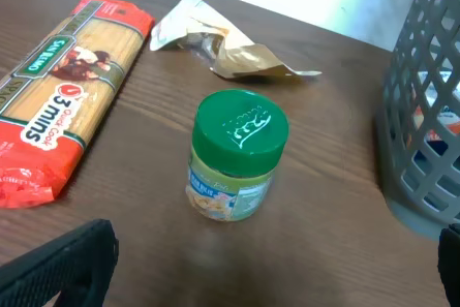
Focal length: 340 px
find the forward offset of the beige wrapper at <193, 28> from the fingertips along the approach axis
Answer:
It's 34.4 centimeters.
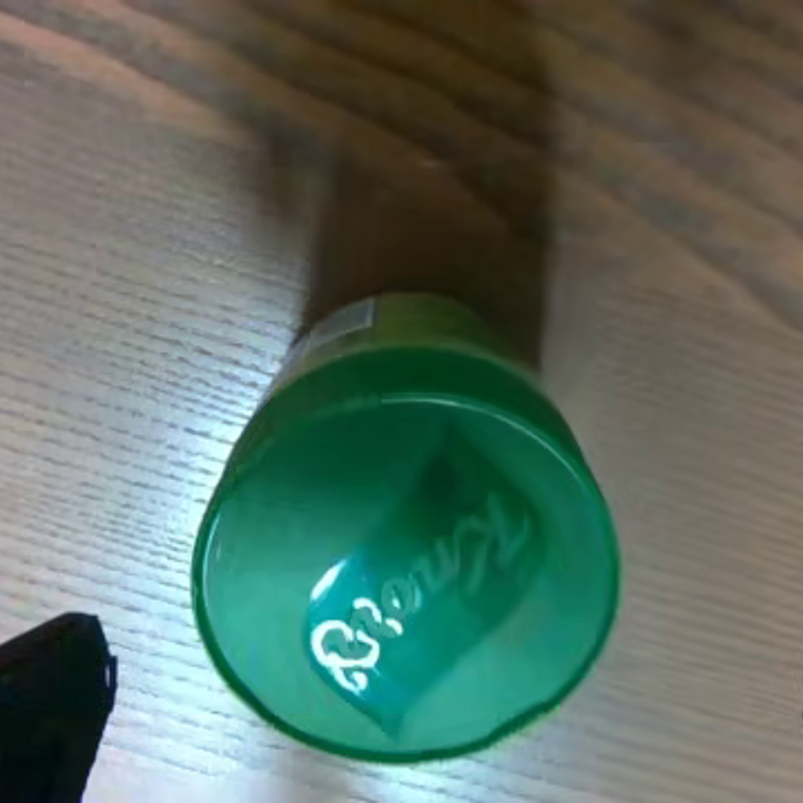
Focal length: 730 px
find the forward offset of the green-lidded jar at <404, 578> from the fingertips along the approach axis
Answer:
It's 1.6 centimeters.
